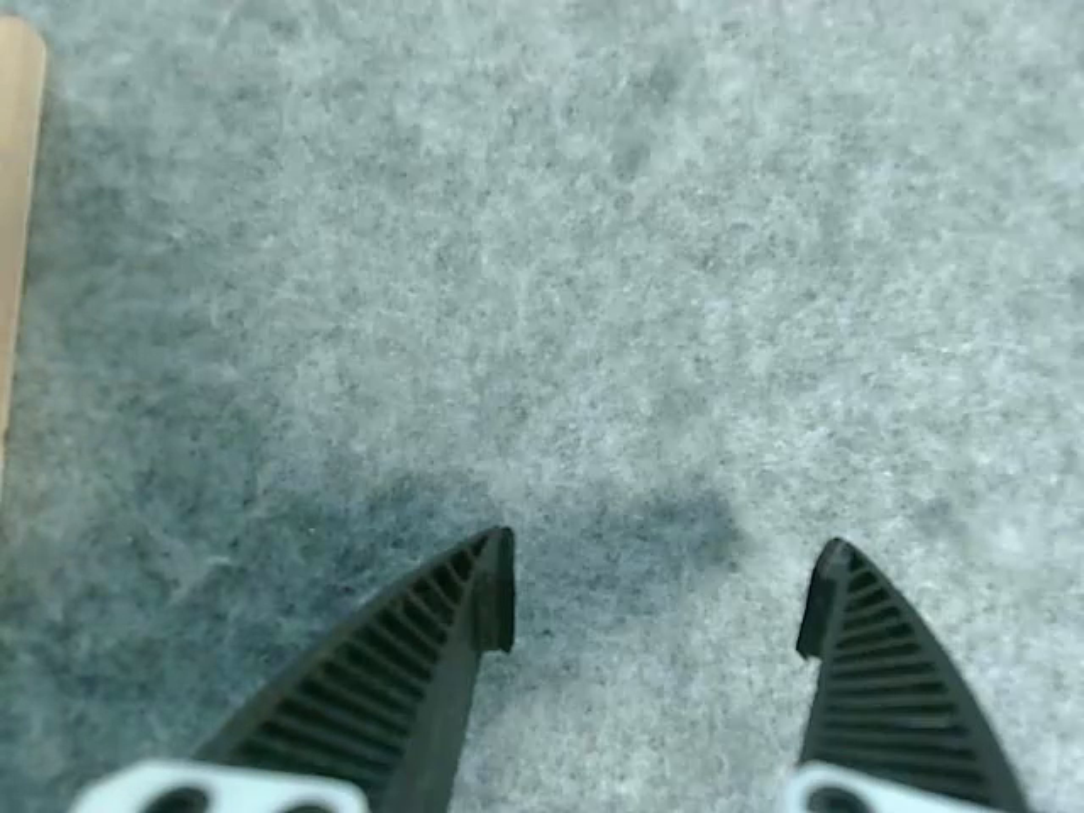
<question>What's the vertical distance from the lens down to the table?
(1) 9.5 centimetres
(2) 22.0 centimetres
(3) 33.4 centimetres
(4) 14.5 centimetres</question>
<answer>4</answer>
